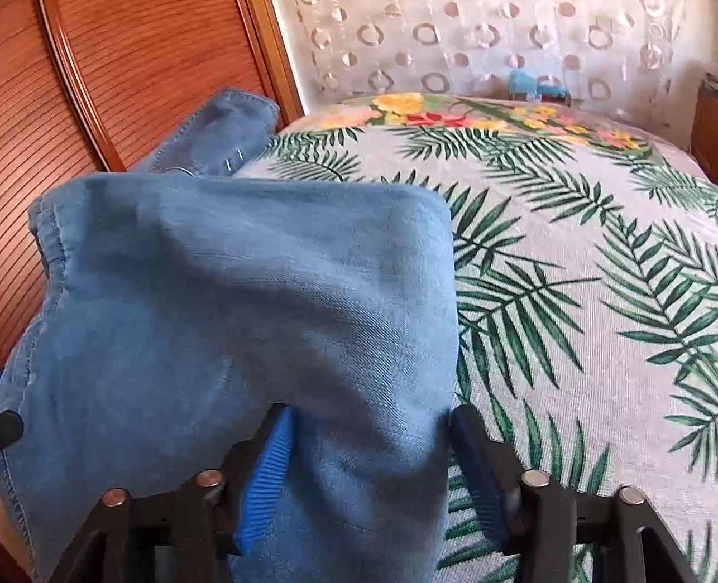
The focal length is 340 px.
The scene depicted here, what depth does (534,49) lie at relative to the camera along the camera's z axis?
4.607ft

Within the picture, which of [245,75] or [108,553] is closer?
[108,553]

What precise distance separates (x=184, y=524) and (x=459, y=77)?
2150 mm

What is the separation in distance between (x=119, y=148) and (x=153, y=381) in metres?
0.875

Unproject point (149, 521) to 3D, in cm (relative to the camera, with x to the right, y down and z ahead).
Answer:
(-5.1, 5.2, 6.1)

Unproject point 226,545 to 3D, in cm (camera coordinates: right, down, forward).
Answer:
(-2.9, 5.2, 5.7)

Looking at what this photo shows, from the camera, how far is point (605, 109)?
4.659ft

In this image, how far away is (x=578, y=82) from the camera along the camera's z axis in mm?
1404

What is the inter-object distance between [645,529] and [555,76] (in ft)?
6.905

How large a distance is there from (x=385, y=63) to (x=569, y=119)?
1.157m

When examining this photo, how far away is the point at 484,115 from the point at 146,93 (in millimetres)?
1078

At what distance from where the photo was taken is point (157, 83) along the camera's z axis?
0.756 meters

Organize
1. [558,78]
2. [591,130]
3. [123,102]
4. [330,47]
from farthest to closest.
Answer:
[330,47] > [558,78] > [591,130] > [123,102]

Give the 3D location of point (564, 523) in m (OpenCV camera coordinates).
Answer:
(0.044, 0.047, 0.054)

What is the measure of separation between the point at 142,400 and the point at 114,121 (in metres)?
0.892

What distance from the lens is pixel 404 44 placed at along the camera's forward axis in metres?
1.650

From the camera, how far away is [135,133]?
2.442 feet

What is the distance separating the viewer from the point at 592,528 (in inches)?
2.27

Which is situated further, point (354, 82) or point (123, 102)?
point (354, 82)

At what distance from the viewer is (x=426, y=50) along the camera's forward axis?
1640 millimetres

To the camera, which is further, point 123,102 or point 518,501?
point 123,102

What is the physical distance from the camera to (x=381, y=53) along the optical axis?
1734mm

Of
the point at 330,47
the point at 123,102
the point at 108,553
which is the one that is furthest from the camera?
the point at 330,47
